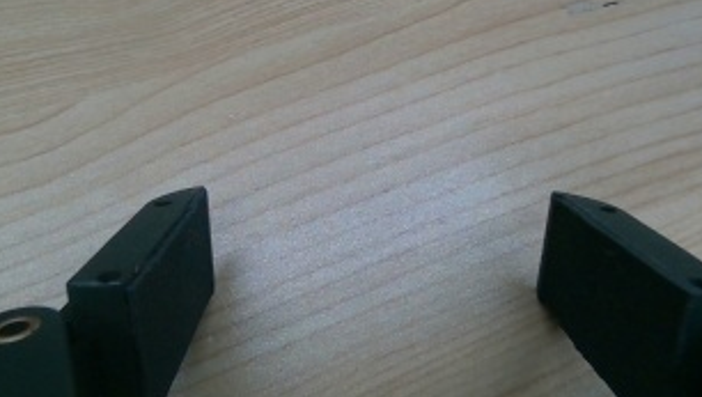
Checking: how far is point column 30, row 19 from my camera right now?
Answer:
Approximately 14 centimeters.
Of the two, point column 145, row 63 and point column 53, row 267, which one is farther back?
Answer:
Point column 145, row 63.
Depth of point column 37, row 102 from the viewer?
Answer:
Approximately 13 centimeters.
How far is point column 237, row 138 from me, looking through this camera?
Answer:
Approximately 13 centimeters.
Please tell me the depth of point column 147, row 56 as seen from the camera.
Answer:
Approximately 14 centimeters.
Report the point-to-point distance between point column 30, row 19 and point column 37, row 102.
Answer:
Approximately 3 centimeters.
What's the depth of point column 92, row 79 in this frame?
Answer:
Approximately 13 centimeters.
